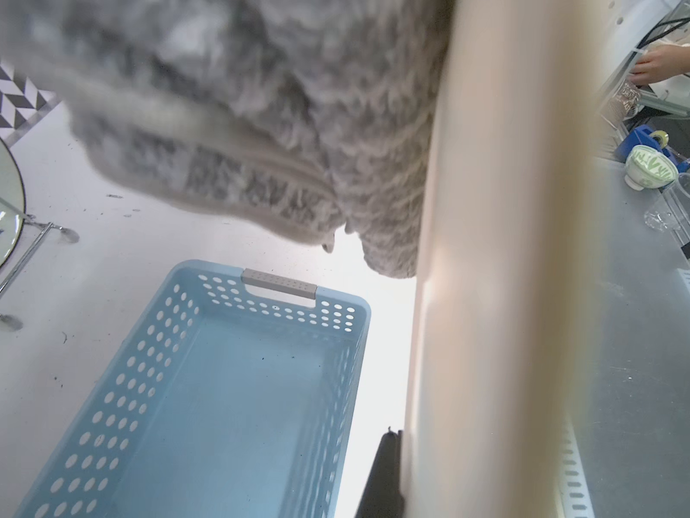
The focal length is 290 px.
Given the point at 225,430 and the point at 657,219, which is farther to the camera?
the point at 657,219

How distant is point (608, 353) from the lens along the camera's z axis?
0.376 meters

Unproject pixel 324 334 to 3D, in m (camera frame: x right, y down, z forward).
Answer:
(-0.022, 0.092, 0.373)

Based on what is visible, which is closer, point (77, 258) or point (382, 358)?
point (382, 358)

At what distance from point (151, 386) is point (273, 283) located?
0.153 m

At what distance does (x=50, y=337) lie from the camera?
37.3 centimetres

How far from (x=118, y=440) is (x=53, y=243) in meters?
0.281

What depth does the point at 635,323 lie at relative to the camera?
1.314ft

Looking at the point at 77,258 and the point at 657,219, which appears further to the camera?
the point at 657,219

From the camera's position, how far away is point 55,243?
435mm

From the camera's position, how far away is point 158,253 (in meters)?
0.435

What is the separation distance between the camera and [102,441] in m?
0.273

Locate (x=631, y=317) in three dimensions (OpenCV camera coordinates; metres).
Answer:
(0.465, 0.088, 0.406)

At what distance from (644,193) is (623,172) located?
0.063 metres

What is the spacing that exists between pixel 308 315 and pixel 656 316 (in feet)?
1.835

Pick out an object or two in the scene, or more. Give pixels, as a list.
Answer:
- cloth [266, 134]

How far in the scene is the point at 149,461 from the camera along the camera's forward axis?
0.309 m

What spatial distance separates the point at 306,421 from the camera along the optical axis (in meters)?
0.328
